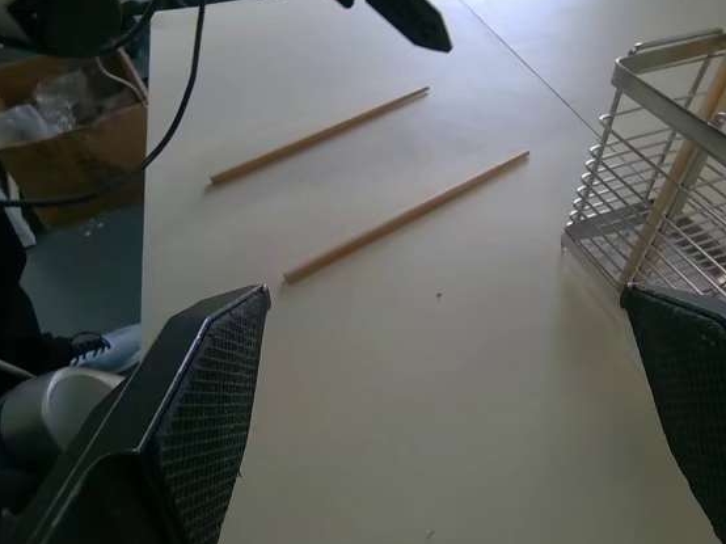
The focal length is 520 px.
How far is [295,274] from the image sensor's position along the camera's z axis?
35.8 centimetres

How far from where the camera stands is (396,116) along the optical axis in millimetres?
495

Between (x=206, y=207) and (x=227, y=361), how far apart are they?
0.359m

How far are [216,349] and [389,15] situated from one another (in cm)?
33.8

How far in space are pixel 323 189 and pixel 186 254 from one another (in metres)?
0.120

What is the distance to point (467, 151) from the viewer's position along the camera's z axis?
1.496 ft

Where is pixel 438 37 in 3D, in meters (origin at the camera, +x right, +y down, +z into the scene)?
(0.054, -0.167, 0.363)

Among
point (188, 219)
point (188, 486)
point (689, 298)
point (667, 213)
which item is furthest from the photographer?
point (188, 219)

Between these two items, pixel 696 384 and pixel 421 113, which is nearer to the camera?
pixel 696 384

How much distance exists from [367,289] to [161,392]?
29.2 centimetres

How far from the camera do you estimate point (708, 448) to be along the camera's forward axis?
0.075 meters

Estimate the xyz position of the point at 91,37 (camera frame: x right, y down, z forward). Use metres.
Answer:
(-0.162, -0.140, 0.303)

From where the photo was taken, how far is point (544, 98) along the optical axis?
0.508 metres

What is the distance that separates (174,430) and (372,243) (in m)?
0.325

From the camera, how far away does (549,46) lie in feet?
1.899

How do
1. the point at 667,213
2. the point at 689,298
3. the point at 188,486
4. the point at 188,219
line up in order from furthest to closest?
the point at 188,219 > the point at 667,213 > the point at 689,298 > the point at 188,486

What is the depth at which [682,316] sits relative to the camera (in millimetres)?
82

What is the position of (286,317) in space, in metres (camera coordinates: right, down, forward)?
(-0.050, 0.030, 0.340)

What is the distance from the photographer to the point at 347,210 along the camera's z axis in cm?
40.7

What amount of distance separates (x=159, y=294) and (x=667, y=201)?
32.7 centimetres

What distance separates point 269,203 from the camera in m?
0.415

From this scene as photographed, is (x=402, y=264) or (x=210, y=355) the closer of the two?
(x=210, y=355)

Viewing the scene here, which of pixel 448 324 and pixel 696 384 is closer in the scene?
pixel 696 384
